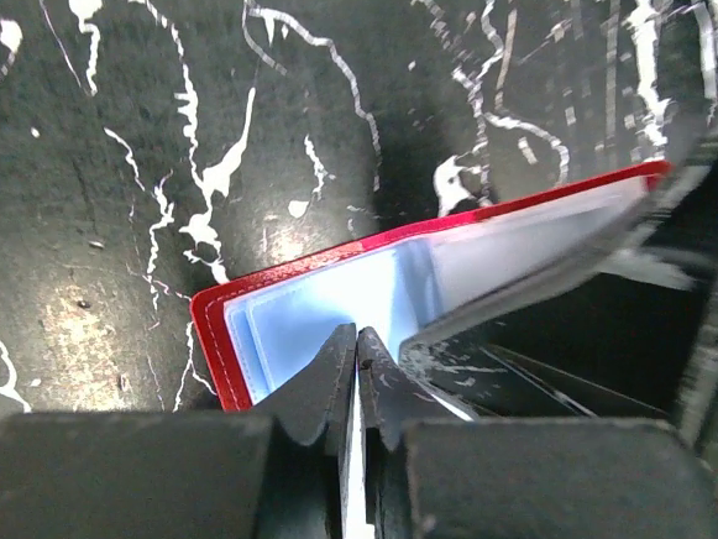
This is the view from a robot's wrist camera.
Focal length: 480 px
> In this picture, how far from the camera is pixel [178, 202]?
0.146 m.
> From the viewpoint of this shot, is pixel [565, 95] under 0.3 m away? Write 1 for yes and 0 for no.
1
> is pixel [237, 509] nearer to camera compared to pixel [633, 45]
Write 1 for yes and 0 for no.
1
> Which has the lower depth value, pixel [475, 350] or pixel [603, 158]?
Pixel [475, 350].
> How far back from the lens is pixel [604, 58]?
0.191 m.
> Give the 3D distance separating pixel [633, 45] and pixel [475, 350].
0.154 m.
